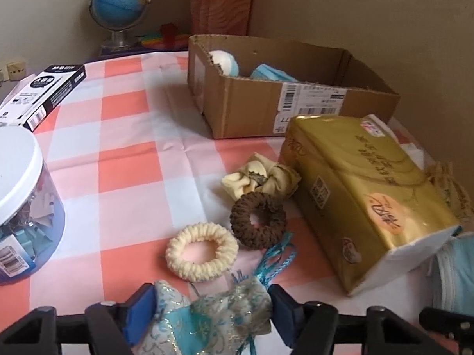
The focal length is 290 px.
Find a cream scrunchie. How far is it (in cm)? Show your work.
Position in the image: (195, 272)
Edge pixels: (174, 274), (228, 231)
Span in pixels = √((228 - 174)² + (274 - 231)²) = 69 px
Real span ≈ 4.6 cm
Depth = focal length × real span / span in pixels = 290 × 4.6 / 69 = 19.3 cm
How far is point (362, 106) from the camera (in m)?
0.270
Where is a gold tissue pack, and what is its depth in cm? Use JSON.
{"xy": [377, 218], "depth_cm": 15.3}
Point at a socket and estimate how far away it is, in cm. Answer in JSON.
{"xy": [16, 70], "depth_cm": 92.7}
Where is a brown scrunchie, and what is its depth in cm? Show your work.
Position in the image: (255, 237)
Edge pixels: (258, 191), (258, 249)
Span in pixels = 249 - 191 = 58 px
Real span ≈ 4.2 cm
Depth = focal length × real span / span in pixels = 290 × 4.2 / 58 = 21.0 cm
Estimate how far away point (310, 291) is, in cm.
18.7
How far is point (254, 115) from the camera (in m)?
0.257
